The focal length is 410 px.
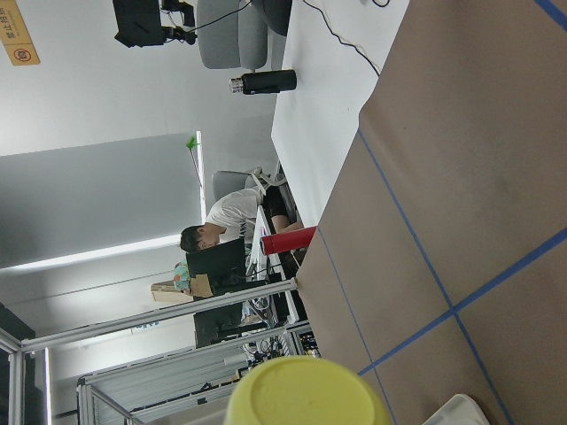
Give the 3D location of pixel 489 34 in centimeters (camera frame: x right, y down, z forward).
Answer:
(24.6, -21.2, 49.1)

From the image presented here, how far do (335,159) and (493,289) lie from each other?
73.8 centimetres

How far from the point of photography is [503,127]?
49.6cm

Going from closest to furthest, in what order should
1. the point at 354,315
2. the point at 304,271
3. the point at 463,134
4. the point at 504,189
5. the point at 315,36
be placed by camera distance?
the point at 504,189, the point at 463,134, the point at 354,315, the point at 315,36, the point at 304,271

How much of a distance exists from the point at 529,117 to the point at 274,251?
98.9cm

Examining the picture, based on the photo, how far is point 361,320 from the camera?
1007 millimetres

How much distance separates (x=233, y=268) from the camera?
2.298 metres

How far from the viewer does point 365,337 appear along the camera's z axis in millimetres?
1002

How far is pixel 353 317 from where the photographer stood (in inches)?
41.47

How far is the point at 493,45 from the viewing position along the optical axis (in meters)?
0.487

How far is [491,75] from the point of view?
0.499m

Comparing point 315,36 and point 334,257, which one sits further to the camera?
point 315,36

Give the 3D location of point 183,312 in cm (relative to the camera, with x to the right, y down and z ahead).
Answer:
(-33.9, 34.4, 138.1)

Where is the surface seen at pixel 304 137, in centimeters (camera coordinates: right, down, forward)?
(7.0, -26.0, 145.0)

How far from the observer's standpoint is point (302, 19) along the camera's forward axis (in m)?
1.283

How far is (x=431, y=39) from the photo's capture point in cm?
59.0

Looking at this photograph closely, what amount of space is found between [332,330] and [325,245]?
270 mm

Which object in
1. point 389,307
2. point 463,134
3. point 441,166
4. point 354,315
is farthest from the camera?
point 354,315

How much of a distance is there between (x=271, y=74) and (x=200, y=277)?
1.249 meters

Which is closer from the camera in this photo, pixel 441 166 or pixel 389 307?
pixel 441 166

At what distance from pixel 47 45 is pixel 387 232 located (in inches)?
99.53

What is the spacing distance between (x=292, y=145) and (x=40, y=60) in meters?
1.913

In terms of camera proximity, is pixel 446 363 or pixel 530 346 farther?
pixel 446 363
